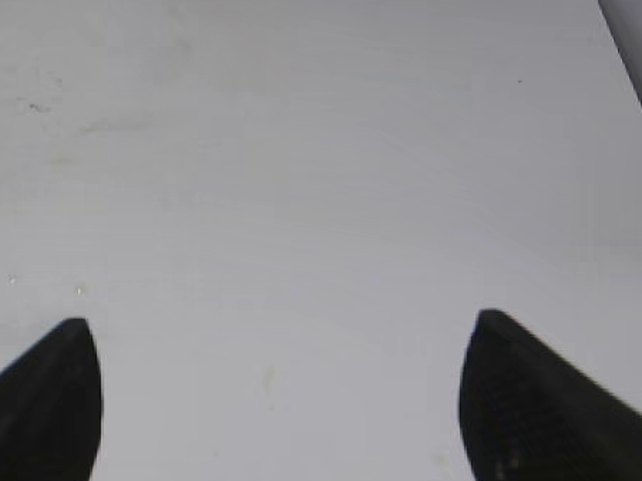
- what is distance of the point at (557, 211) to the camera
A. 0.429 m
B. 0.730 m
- A. 0.429 m
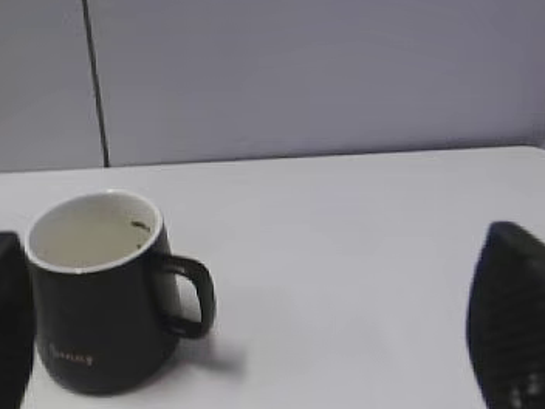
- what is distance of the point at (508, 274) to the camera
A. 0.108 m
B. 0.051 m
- A. 0.108 m
